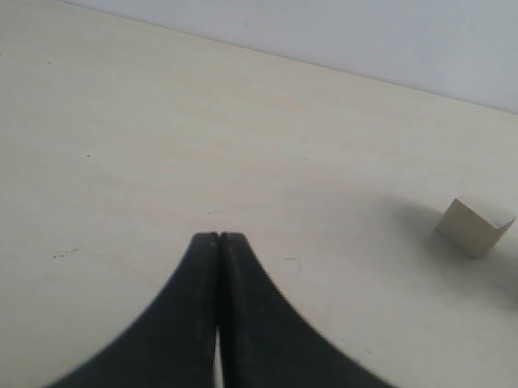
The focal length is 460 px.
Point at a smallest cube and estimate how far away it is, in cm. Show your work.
Location: (473, 222)
Endpoints: (456, 245), (490, 202)
Apparent size = sqrt((490 - 456)^2 + (245 - 202)^2) = 55 px
True size: about 4.7 cm
Depth = focal length * true size / apparent size = 460 * 4.7 / 55 = 39.3 cm
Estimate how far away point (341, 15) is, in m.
0.623
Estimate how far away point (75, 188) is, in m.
0.381
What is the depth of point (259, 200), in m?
0.410
